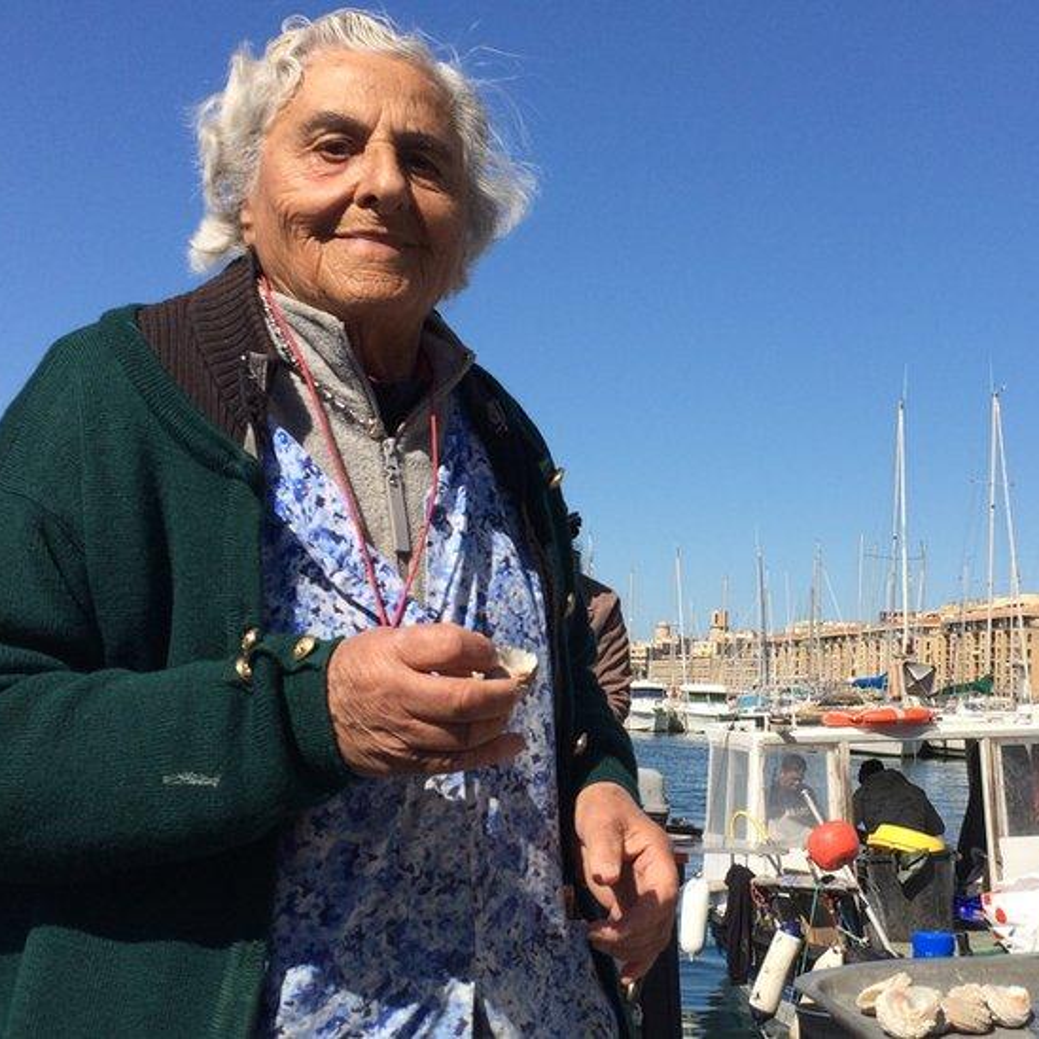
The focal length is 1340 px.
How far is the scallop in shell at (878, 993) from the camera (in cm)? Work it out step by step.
Edges: (862, 1013), (904, 972)
Actual size ≈ 8.8 cm
Size in the image = √((904 − 862)² + (1013 − 972)²) = 59 px
Distance from the camera = focal length × actual size / size in the image = 1340 × 8.8 / 59 = 199.9 cm
